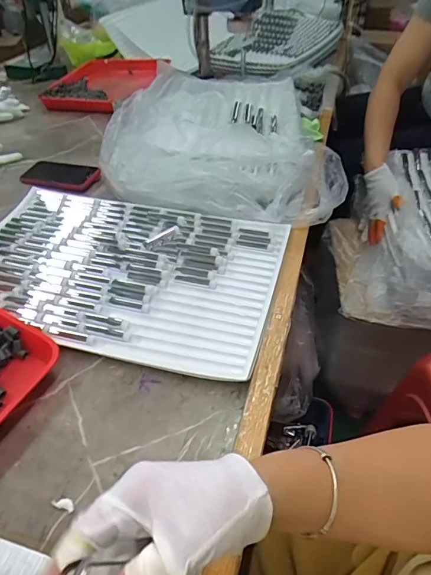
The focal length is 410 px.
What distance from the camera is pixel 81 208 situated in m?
0.75

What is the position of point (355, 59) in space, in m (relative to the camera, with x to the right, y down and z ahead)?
(0.564, -0.922, 1.677)

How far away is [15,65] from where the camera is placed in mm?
1393

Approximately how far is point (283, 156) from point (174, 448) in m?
0.54

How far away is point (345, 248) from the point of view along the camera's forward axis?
1.00 m

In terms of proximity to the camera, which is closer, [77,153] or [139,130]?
[139,130]

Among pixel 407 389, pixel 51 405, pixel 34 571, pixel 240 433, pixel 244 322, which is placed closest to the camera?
pixel 34 571

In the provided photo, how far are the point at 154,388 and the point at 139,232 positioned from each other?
295 millimetres

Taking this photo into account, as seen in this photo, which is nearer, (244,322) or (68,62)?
(244,322)

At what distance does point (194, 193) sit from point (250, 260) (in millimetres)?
176

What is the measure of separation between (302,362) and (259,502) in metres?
0.61

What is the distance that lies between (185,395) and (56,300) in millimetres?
235

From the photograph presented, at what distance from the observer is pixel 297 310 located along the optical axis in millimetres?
826

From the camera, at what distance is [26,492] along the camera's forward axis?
41.5 centimetres

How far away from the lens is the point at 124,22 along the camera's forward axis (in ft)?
4.25

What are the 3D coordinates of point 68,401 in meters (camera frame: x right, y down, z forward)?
(-0.173, 0.134, 0.488)

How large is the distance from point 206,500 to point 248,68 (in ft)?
4.21

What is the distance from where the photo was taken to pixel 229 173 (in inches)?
28.16

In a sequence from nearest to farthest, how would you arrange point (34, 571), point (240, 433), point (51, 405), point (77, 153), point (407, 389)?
point (34, 571)
point (240, 433)
point (51, 405)
point (407, 389)
point (77, 153)

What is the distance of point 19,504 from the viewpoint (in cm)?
40.6

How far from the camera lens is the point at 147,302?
0.57 metres

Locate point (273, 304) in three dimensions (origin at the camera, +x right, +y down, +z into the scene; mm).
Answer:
(78, 24, 562)
